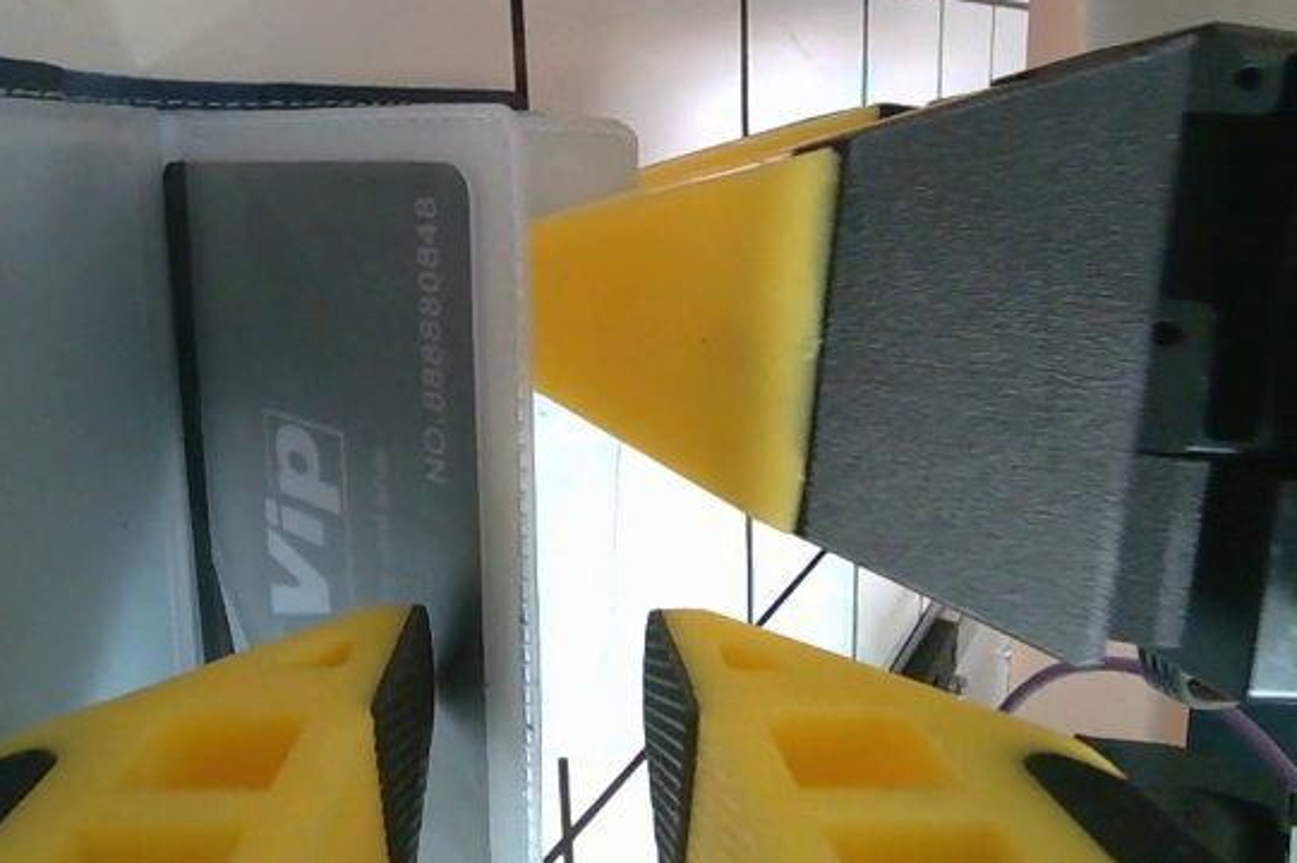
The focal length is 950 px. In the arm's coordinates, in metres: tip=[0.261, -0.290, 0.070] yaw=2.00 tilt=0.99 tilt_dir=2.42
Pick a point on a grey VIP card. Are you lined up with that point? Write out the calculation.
Grey VIP card: pixel (329, 420)
Where the gripper would land if it went straight down: (539, 650)
Gap right in the picture: about -0.009 m
Gap up in the picture: about 0.022 m
Picture right, in the arm's axes = (cos(yaw), sin(yaw)) = (cos(2.00), sin(2.00)) = (-0.416, 0.909)
Picture up, in the arm's axes = (-sin(yaw), cos(yaw)) = (-0.909, -0.416)
Move = gap right * picture right + gap up * picture up = -0.009 * (-0.416, 0.909) + 0.022 * (-0.909, -0.416) = (-0.016, -0.017) m
New position = tip + move = (0.261, -0.290) + (-0.016, -0.017) = (0.245, -0.307) m
Distance to move = sqrt((-0.016)^2 + (-0.017)^2) = 0.023 m
Lined up (within 0.02 m)? 0.023 >= 0.02, so no
